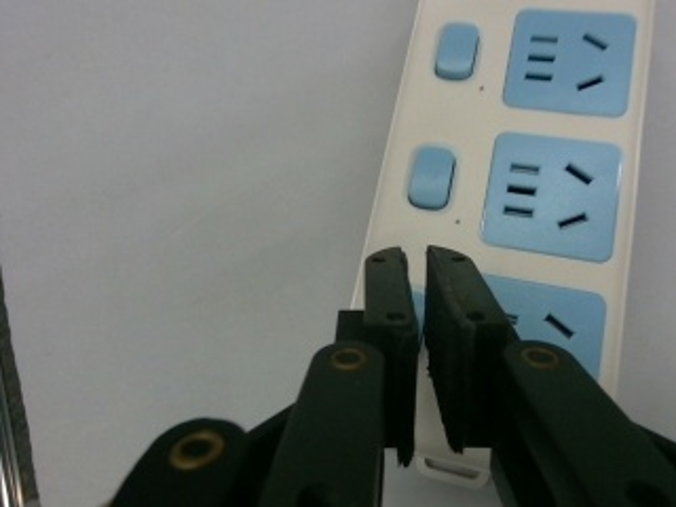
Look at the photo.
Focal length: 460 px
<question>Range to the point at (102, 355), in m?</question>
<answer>Approximately 0.177 m.</answer>
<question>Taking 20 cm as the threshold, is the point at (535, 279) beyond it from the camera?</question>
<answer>no</answer>
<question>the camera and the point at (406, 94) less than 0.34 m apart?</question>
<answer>yes</answer>
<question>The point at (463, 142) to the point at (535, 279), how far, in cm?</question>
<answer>I'd say 4.4 cm.</answer>
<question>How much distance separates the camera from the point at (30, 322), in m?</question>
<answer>Roughly 0.189 m.</answer>
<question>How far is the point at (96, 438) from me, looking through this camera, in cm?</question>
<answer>Close to 16.9 cm.</answer>
